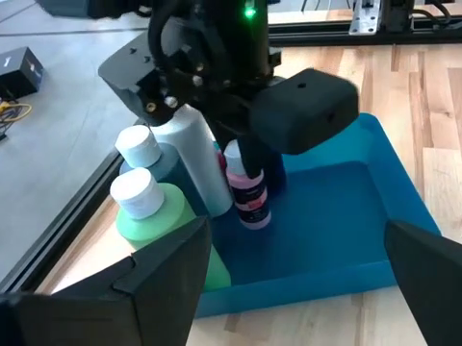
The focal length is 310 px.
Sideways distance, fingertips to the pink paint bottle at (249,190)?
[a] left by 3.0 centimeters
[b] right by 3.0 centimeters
[a]
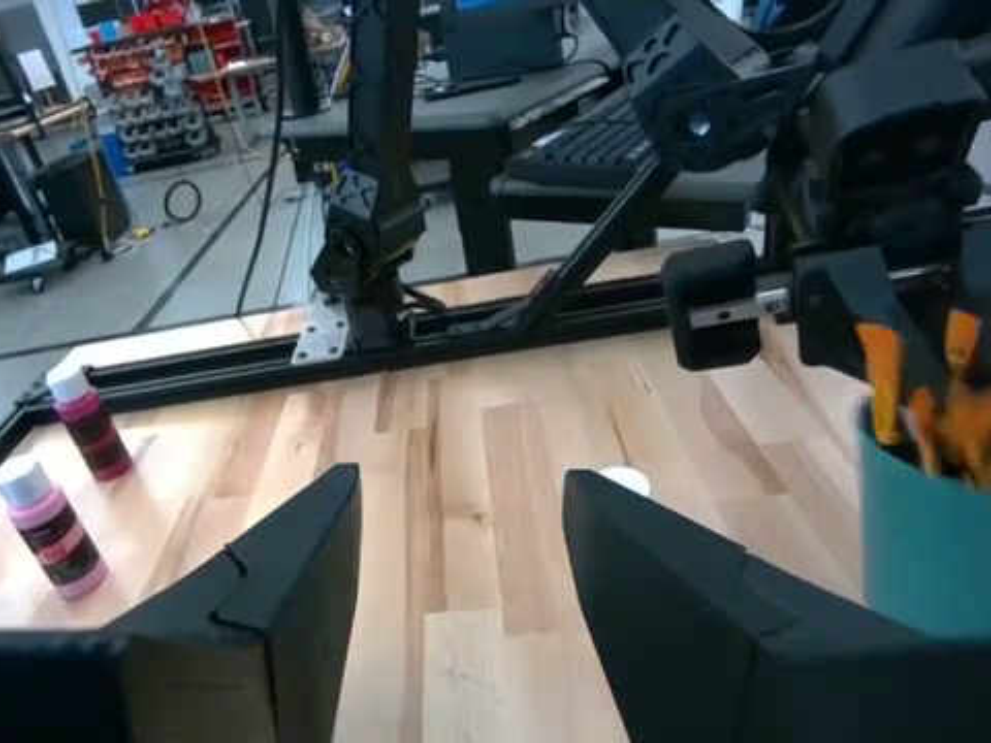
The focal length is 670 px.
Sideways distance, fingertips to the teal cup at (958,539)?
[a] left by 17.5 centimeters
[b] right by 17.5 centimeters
[b]
